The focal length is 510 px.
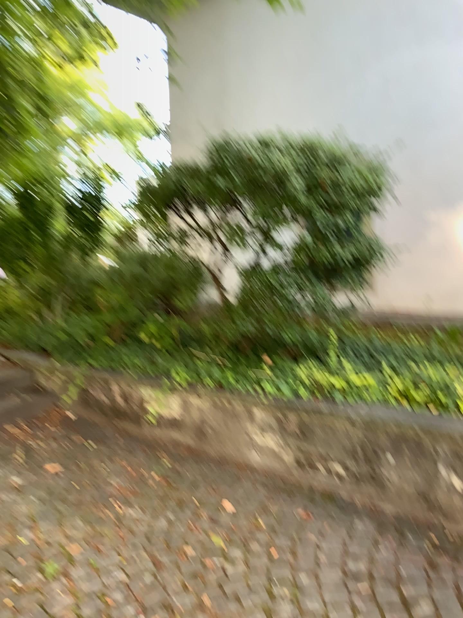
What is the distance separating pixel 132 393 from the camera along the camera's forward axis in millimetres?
3807

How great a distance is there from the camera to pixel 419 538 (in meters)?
2.22

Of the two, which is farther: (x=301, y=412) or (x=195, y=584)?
(x=301, y=412)

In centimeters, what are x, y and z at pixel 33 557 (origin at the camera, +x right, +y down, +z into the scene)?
(-84, 109, 219)

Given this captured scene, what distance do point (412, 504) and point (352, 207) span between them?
60.3 inches

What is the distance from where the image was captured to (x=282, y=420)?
285 centimetres

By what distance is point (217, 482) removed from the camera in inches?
113

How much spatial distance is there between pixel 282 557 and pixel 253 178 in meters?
1.99

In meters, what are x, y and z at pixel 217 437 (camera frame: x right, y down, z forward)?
(-0.08, 0.84, 3.19)

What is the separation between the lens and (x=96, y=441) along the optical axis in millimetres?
3520

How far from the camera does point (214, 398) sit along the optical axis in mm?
3238

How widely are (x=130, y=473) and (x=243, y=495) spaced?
73 centimetres

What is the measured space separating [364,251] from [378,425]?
38.1 inches

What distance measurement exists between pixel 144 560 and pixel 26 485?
1.06 m

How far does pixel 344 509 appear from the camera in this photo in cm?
250

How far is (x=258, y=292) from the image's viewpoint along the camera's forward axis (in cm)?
320

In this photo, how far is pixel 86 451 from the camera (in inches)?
132

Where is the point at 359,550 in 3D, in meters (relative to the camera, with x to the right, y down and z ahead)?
(0.55, 1.06, 2.18)

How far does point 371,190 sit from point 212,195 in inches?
39.1
